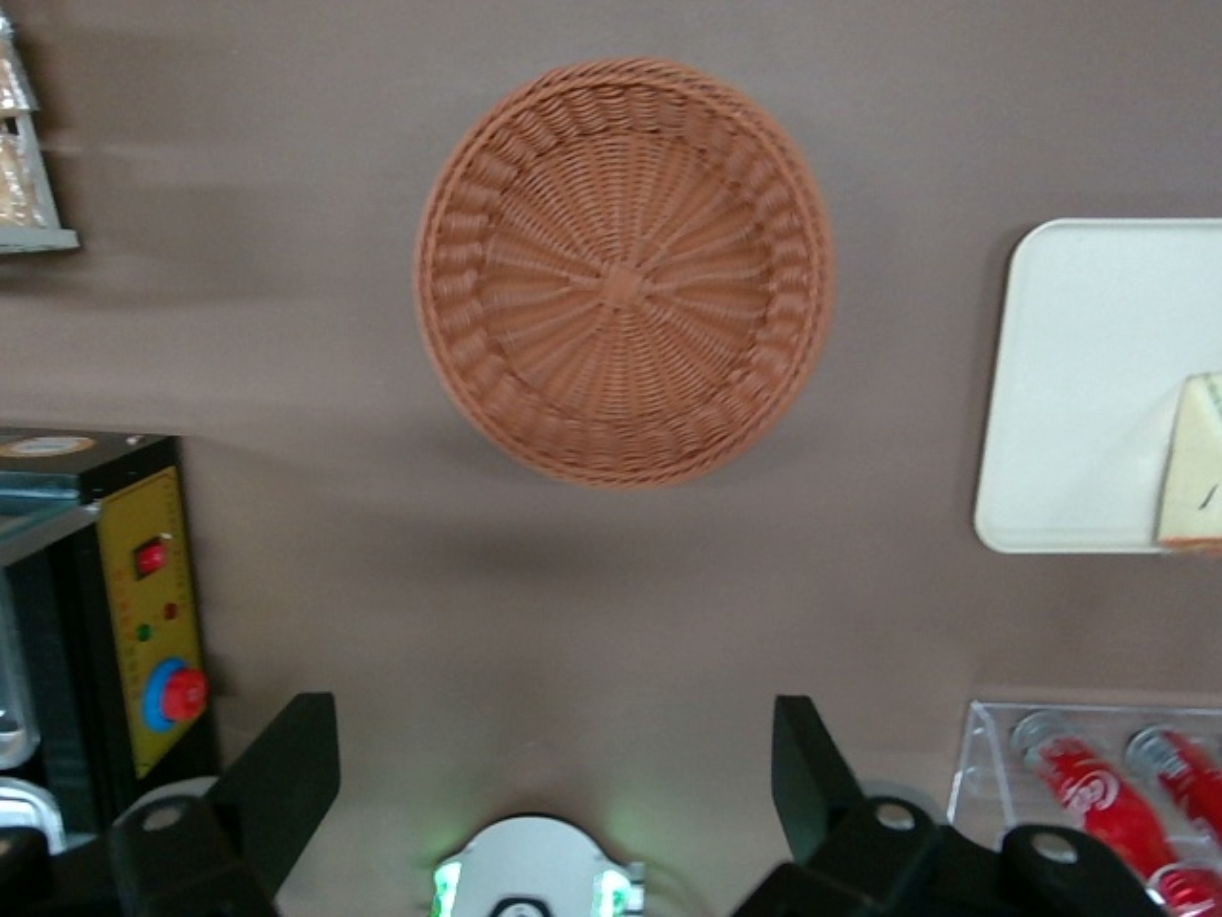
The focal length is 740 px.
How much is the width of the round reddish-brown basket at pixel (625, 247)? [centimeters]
28.8 cm

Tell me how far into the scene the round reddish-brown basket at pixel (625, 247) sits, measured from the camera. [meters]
0.551 m

